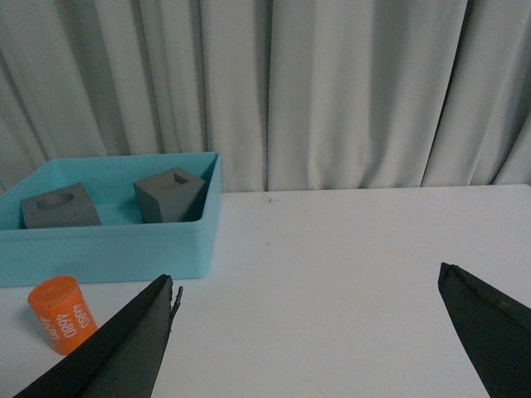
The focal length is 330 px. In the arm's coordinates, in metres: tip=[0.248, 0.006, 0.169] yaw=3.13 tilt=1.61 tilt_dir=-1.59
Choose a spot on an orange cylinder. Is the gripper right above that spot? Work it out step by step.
Orange cylinder: pixel (58, 304)
Going straight down, the gripper lands: below the picture
Error right in the picture ≈ -0.236 m
Error up in the picture ≈ 0.181 m
Picture right, in the arm's axes = (cos(yaw), sin(yaw)) = (cos(3.13), sin(3.13)) = (-1.000, 0.012)
Picture up, in the arm's axes = (-sin(yaw), cos(yaw)) = (-0.012, -1.000)
Move = error right × picture right + error up × picture up = -0.236 × (-1.000, 0.012) + 0.181 × (-0.012, -1.000) = (0.234, -0.184) m
Target = tip + move = (0.248, 0.006) + (0.234, -0.184) = (0.482, -0.178) m
Length of the move = √(0.234² + (-0.184)²) = 0.298 m
Lined up (within 0.02 m)? 0.298 ≥ 0.02, so no
